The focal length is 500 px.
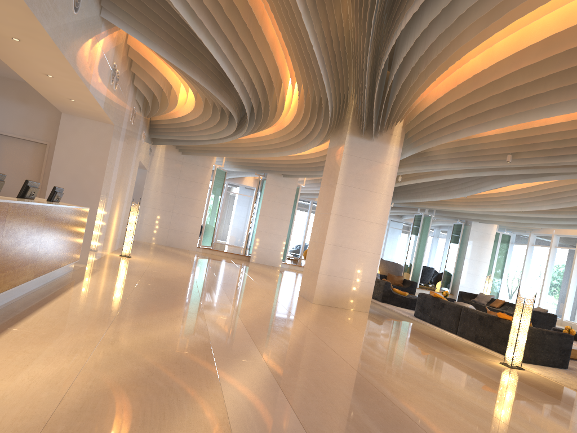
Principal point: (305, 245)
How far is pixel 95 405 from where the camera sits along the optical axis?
3.00m

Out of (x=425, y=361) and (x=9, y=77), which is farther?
(x=9, y=77)

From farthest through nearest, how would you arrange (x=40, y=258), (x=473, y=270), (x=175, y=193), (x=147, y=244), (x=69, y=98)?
(x=473, y=270), (x=175, y=193), (x=147, y=244), (x=69, y=98), (x=40, y=258)

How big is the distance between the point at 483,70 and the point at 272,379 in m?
5.36

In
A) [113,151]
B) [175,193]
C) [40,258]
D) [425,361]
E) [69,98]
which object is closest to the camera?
[40,258]

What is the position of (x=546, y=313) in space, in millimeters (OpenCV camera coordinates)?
(6771, 1920, 14037)

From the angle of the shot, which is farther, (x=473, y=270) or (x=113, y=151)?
(x=473, y=270)

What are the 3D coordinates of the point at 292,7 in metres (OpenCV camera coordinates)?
(-0.14, -2.49, 5.24)

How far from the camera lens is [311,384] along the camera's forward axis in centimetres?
435

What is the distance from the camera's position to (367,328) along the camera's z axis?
27.1ft

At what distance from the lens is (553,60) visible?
597cm

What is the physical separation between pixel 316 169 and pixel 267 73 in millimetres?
7892

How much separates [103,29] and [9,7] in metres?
2.83

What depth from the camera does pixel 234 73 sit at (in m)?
8.15

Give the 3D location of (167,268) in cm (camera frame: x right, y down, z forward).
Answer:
(-311, 52, 1123)

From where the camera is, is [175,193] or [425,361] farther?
[175,193]

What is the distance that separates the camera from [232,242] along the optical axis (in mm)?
26930

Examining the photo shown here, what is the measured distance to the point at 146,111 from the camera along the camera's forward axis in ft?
44.5

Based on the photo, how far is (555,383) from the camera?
675 centimetres

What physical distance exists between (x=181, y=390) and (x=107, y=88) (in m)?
5.91

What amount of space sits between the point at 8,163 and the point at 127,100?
2.52 m

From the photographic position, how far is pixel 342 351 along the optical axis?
603 centimetres

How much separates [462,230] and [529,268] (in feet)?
10.7
